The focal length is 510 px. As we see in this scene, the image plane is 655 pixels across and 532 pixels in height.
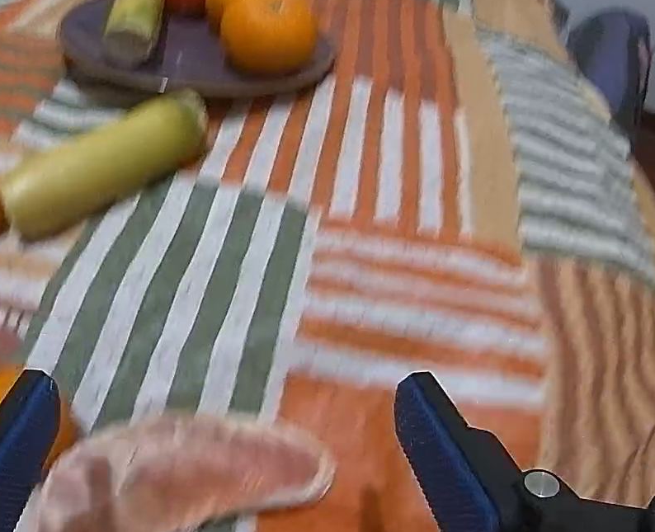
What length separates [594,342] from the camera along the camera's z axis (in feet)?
0.78

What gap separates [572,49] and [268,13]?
1292mm

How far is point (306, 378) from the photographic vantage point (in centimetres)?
20.2

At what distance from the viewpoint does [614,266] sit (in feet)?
0.91

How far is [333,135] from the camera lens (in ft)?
0.96

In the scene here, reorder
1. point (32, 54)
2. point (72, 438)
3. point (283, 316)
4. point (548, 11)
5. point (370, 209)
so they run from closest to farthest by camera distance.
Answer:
point (72, 438), point (283, 316), point (370, 209), point (32, 54), point (548, 11)

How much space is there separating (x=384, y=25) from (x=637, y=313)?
29.4 cm

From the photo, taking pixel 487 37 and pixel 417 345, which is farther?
pixel 487 37

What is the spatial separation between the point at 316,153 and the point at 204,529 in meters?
0.20

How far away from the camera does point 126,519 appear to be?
13.7 centimetres

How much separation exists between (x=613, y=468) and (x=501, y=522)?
6.83 inches

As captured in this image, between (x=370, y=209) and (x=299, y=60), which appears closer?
(x=370, y=209)

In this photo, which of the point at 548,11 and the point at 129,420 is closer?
the point at 129,420

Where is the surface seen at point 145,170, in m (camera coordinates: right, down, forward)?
(-0.088, -0.047, 0.235)

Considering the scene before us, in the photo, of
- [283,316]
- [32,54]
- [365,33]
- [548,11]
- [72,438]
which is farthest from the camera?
[548,11]

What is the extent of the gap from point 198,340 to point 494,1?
466 mm

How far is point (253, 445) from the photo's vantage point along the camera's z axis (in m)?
0.17

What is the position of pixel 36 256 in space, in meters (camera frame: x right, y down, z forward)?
(-0.131, -0.004, 0.205)

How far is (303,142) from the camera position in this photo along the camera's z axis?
28.2 centimetres

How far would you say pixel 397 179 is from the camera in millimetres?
283

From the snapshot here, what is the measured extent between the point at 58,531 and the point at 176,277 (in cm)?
12.0

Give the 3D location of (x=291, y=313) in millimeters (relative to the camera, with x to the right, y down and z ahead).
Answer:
(-15, 20, 219)

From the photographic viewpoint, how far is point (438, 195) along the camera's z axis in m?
0.28
